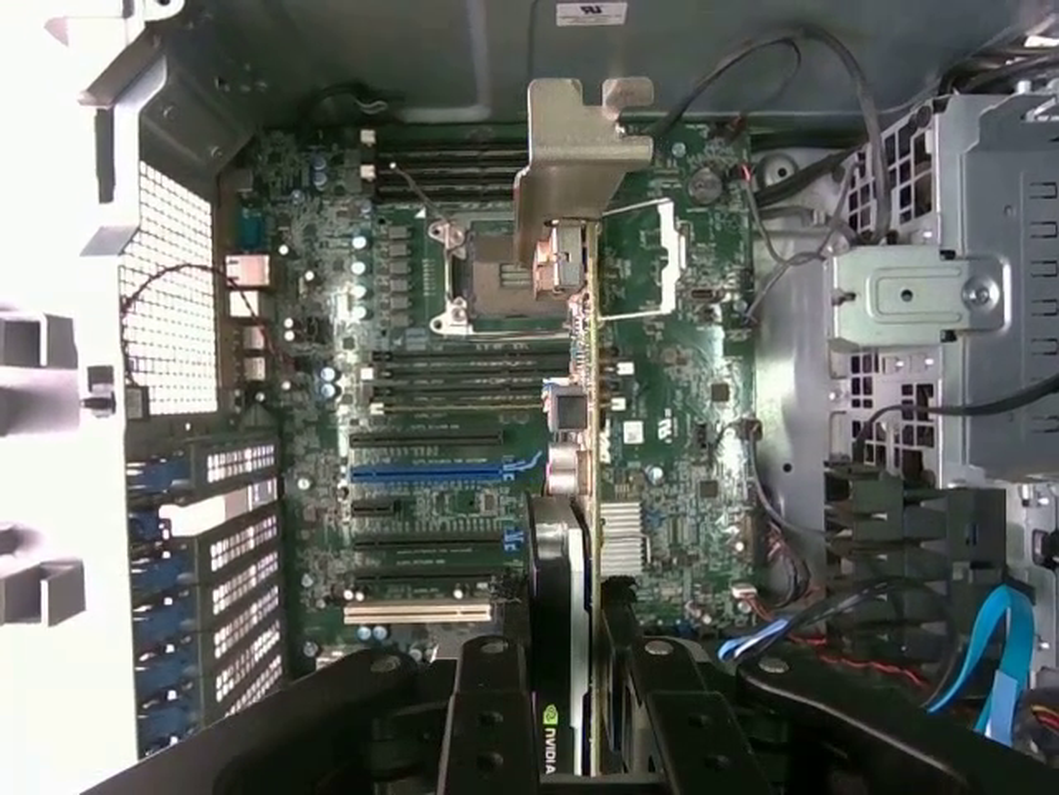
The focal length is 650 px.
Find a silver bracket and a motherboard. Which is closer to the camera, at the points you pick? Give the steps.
Silver bracket: at (899, 297), depth ≈ 31.4 cm
Motherboard: at (427, 368), depth ≈ 38.6 cm
Compare the depths: 31.4 < 38.6
Closer to the camera: silver bracket
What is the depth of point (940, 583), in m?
0.32
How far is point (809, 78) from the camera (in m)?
0.34
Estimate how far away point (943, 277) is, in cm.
31.5
